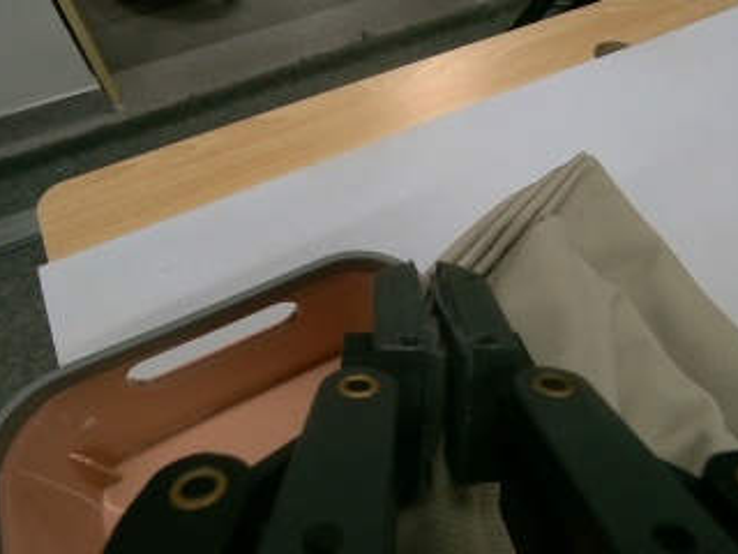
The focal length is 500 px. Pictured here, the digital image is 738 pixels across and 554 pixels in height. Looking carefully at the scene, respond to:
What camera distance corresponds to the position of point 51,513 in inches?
8.38

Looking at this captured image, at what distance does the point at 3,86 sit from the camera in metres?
1.138

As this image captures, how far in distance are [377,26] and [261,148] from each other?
4.132 feet

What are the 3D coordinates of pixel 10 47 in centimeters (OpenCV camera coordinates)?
(-78.3, -50.1, 108.9)

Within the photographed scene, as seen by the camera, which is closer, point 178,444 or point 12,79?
point 178,444

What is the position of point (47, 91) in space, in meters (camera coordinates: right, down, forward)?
(-0.771, -0.445, 1.195)

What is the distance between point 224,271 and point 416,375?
0.276 meters

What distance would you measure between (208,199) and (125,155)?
985mm

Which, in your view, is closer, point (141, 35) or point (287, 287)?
point (287, 287)

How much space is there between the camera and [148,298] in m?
0.324

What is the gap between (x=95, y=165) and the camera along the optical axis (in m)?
1.210

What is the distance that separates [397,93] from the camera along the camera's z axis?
0.465 m

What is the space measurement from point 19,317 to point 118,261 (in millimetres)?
839

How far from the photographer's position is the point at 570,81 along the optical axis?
445 mm

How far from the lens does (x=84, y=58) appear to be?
118.8 centimetres

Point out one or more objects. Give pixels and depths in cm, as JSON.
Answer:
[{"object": "bin", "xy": [229, 405], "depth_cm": 28.1}]

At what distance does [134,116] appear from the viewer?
128.2 cm

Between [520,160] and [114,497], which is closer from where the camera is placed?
[114,497]
